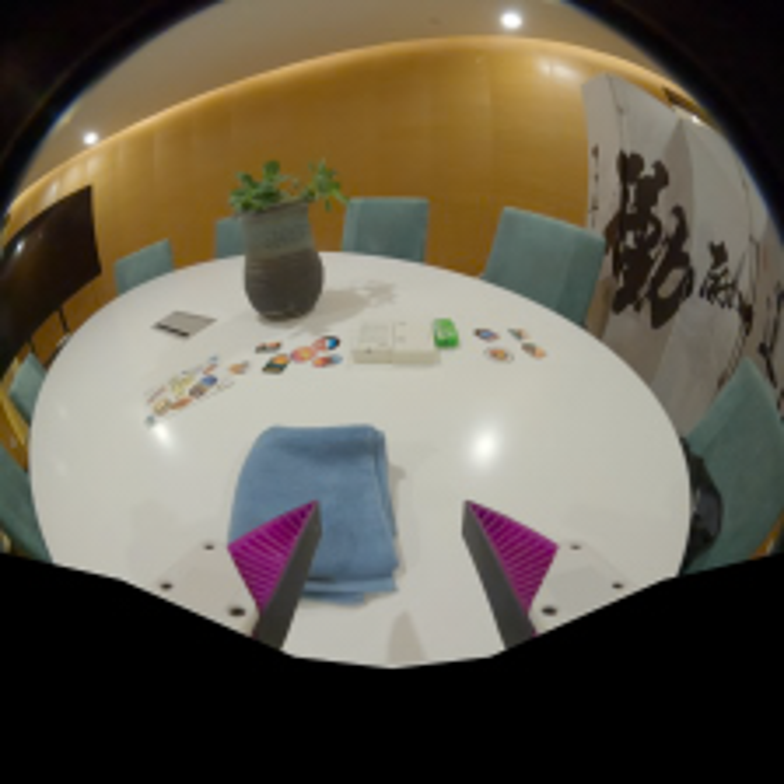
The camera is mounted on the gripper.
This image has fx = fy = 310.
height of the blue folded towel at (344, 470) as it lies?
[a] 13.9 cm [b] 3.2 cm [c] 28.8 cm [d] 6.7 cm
[d]
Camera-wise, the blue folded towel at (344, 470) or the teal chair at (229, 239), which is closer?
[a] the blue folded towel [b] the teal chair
[a]
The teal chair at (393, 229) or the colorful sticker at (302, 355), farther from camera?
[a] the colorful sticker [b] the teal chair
[b]
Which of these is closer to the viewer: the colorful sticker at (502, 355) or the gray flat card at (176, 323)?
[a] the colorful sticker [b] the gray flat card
[a]
